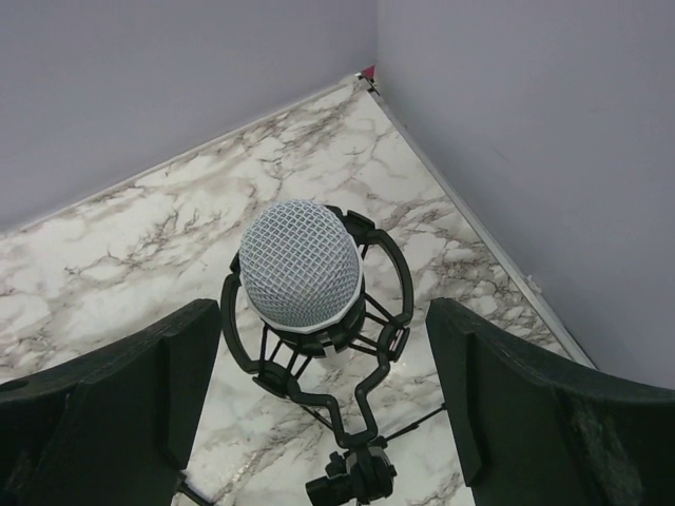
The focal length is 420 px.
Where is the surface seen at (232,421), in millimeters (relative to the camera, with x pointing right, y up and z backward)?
(-112, -173, -430)

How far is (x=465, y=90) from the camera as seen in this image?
18.33 inches

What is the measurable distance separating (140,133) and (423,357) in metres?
0.436

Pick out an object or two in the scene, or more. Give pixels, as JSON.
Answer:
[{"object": "black shock mount", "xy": [364, 353]}]

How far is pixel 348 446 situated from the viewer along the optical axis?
176 mm

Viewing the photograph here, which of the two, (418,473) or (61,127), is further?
(61,127)

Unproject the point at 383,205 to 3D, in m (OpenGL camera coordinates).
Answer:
(0.054, 0.064, -0.525)

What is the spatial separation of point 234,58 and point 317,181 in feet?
0.583

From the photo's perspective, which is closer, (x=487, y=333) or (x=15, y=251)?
(x=487, y=333)

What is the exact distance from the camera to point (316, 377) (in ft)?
1.462

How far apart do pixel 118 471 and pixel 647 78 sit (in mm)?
370

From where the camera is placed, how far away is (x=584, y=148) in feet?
1.179

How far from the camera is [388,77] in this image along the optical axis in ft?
1.992

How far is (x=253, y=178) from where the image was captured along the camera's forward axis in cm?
54.5

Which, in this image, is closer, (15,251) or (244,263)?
(244,263)

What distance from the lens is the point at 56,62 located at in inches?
15.69

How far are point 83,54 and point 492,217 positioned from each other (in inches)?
18.93

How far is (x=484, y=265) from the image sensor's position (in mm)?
492
